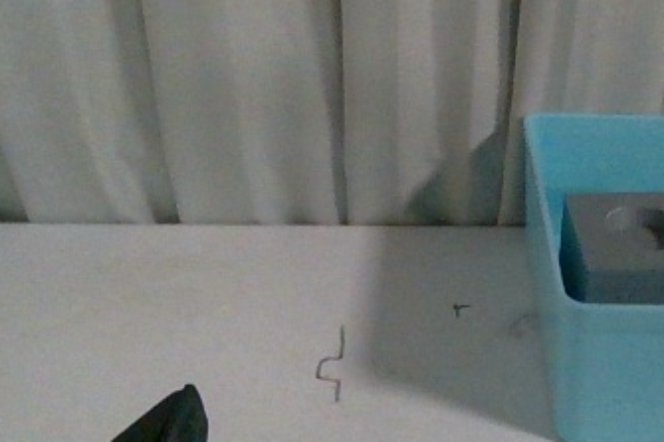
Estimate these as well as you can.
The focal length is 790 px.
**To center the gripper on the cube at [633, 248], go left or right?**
That's right.

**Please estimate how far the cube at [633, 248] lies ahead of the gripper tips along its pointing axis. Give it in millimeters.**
Around 313 mm forward.

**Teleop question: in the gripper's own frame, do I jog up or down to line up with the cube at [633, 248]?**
The gripper should go down.

